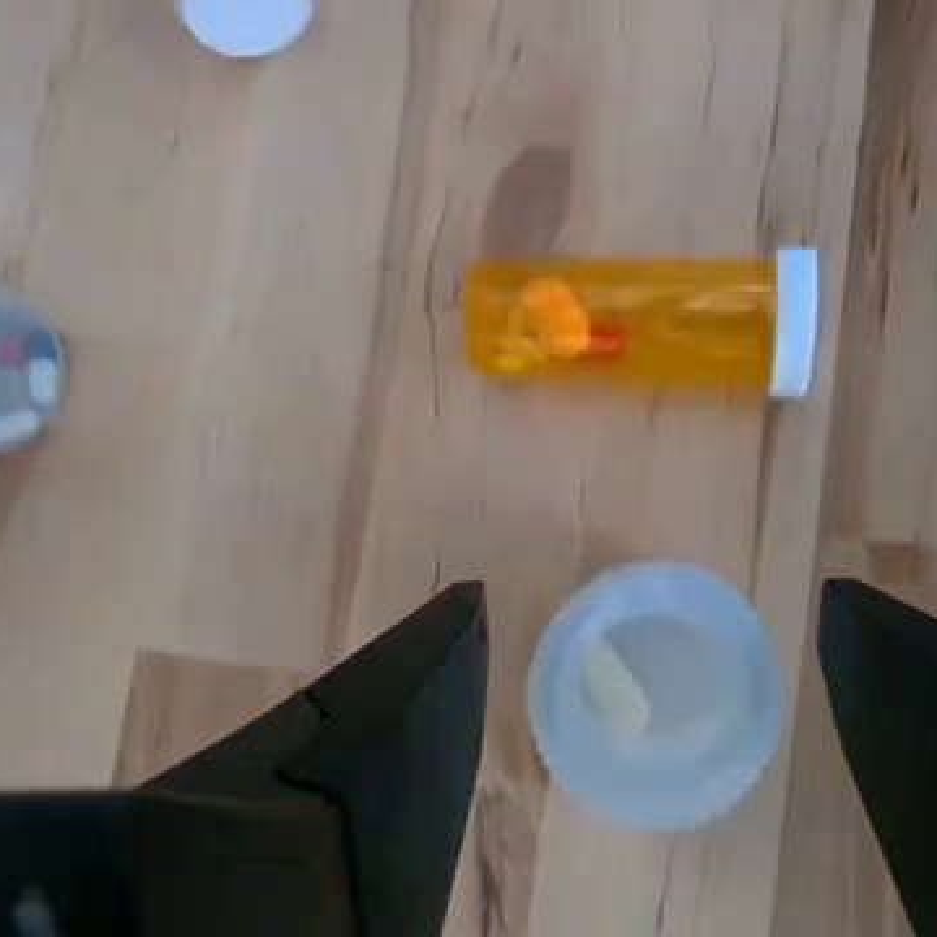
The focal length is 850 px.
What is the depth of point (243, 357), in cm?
17.7
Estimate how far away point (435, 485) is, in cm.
17.0
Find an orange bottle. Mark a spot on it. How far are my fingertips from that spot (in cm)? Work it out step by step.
Where the fingertips would meet: at (666, 612), depth ≈ 10.9 cm
Orange bottle: at (633, 324), depth ≈ 15.9 cm
Ahead = object depth − fingertip depth = 15.9 − 10.9 = 5.0 cm
Right of the fingertips ≈ -0.1 cm
Down from the fingertips ≈ -4.6 cm
Distance = √(ahead² + right² + down²) = √(5.0² + (-0.1)² + (-4.6)²) = 6.8 cm
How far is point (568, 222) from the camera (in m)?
0.173
